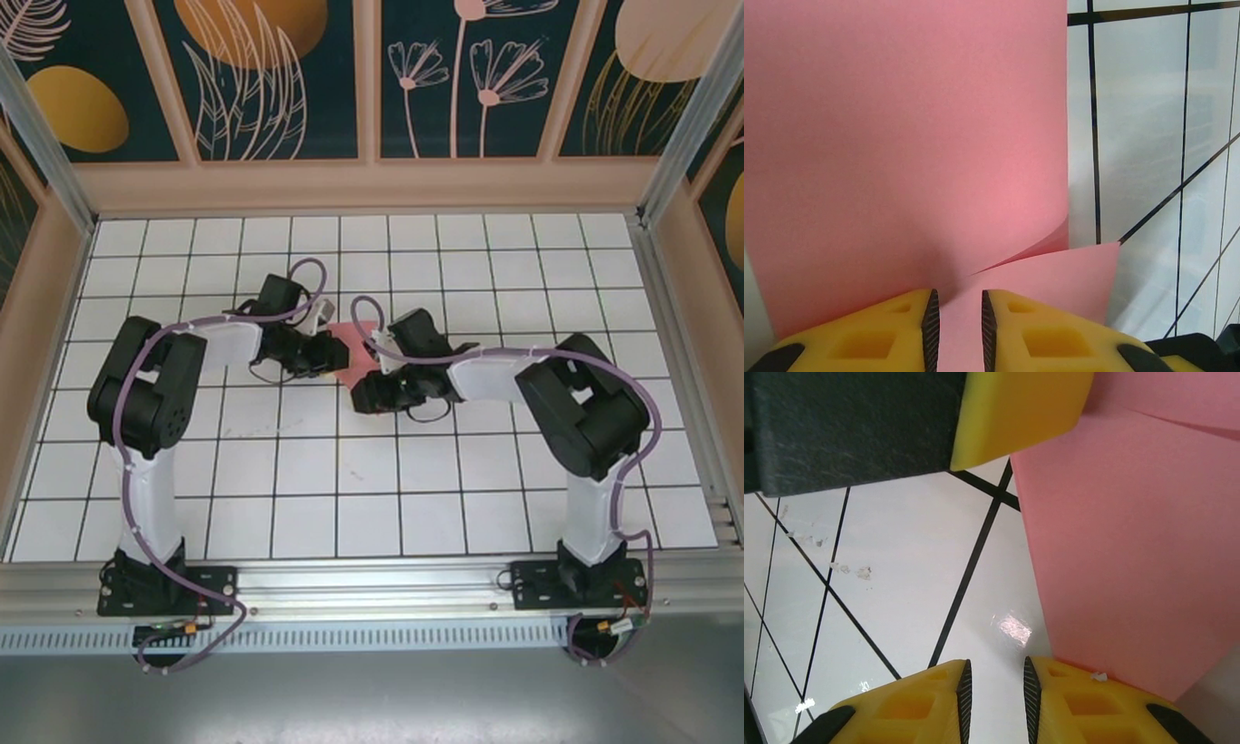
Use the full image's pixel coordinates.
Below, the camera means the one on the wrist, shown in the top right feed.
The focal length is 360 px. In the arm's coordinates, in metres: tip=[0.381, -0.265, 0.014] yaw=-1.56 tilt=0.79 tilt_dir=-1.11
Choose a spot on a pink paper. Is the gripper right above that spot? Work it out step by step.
Pink paper: pixel (892, 118)
Spot straight below the gripper: (944, 296)
Error right in the image ≈ -0.015 m
Error up in the image ≈ 0.048 m
Image right, in the arm's axes = (cos(yaw), sin(yaw)) = (cos(-1.56), sin(-1.56)) = (0.011, -1.000)
Image up, in the arm's axes = (-sin(yaw), cos(yaw)) = (1.000, 0.011)
Move = error right × image right + error up × image up = -0.015 × (0.011, -1.000) + 0.048 × (1.000, 0.011) = (0.048, 0.016) m
Goal = tip + move = (0.381, -0.265) + (0.048, 0.016) = (0.429, -0.249) m
Length of the move = √(0.048² + 0.016²) = 0.051 m
Lined up (within 0.02 m)? 0.051 ≥ 0.02, so no
